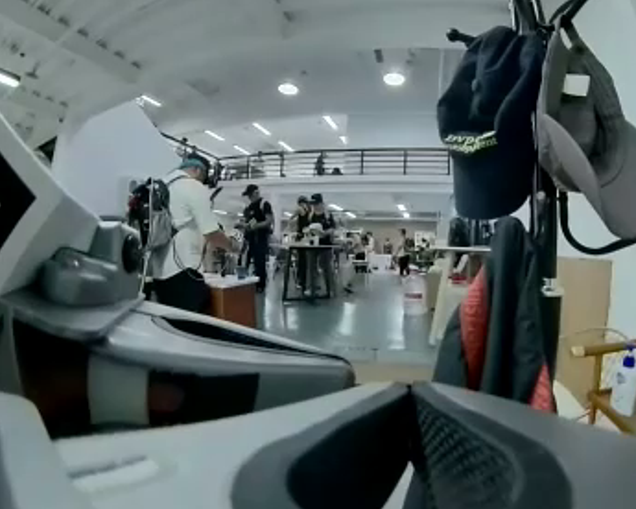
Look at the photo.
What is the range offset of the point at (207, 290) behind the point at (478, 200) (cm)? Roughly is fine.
Roughly 158 centimeters.
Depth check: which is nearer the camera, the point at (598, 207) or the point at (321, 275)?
The point at (598, 207) is nearer.
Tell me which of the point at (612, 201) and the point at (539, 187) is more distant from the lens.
The point at (539, 187), I'd say.
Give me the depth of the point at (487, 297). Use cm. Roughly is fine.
The depth is 22 centimeters.
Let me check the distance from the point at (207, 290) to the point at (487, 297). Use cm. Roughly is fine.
Just about 190 centimeters.
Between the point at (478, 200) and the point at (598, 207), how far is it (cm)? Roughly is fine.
They're about 16 centimeters apart.
